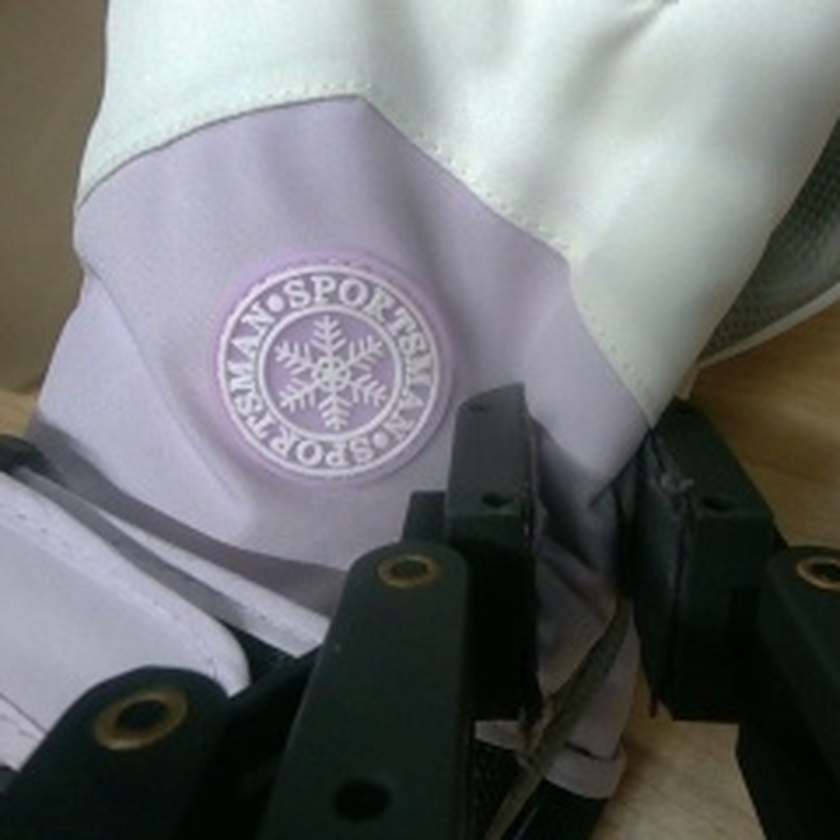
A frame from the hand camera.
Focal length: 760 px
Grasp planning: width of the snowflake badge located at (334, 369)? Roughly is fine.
26 mm
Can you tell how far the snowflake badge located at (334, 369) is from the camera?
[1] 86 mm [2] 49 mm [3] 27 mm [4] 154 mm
[1] 86 mm
